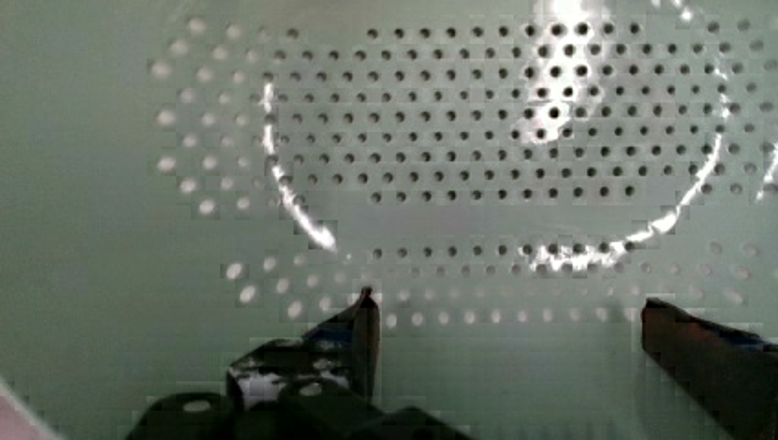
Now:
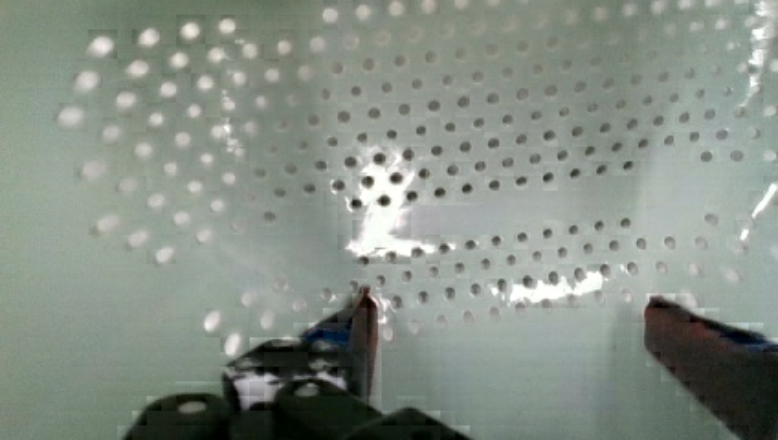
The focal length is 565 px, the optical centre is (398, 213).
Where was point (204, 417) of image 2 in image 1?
on the gripper
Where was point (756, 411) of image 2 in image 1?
on the gripper
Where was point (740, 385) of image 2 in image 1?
on the gripper
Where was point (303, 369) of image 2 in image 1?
on the gripper
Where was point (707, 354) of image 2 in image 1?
on the gripper
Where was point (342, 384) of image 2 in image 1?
on the gripper
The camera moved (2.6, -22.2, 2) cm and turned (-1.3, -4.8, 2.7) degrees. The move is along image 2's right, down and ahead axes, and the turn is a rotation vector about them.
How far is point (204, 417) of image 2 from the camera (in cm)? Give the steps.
Match in image 1: it moves with the camera, so can't triangulate
Estimated depth: about 9.4 cm
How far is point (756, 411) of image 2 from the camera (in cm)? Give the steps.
Match in image 1: it moves with the camera, so can't triangulate
Estimated depth: about 12.0 cm
